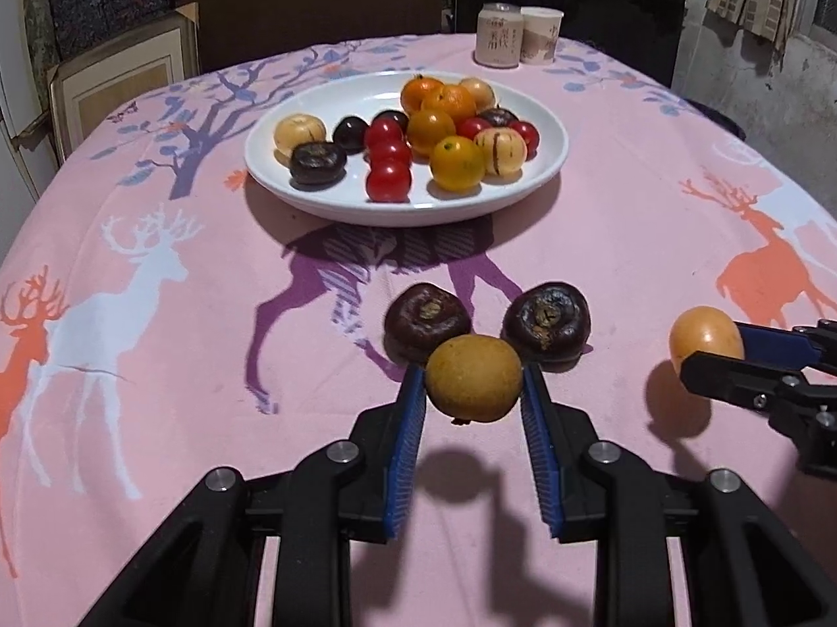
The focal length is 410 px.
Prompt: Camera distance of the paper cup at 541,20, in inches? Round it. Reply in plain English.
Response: The z-distance from the camera to the paper cup at 541,20 is 19 inches.

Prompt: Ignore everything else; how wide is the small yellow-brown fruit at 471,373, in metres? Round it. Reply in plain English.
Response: Side to side, the width of the small yellow-brown fruit at 471,373 is about 0.03 metres.

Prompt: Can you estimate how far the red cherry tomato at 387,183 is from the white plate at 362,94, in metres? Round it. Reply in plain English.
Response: The red cherry tomato at 387,183 lies at a distance from the white plate at 362,94 of about 0.19 metres.

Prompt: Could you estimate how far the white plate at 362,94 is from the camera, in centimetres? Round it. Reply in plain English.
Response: The white plate at 362,94 lies at roughly 37 centimetres from the camera.

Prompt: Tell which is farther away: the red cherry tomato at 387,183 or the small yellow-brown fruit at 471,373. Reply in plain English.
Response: Of the red cherry tomato at 387,183 and the small yellow-brown fruit at 471,373, the one with the larger depth is the red cherry tomato.

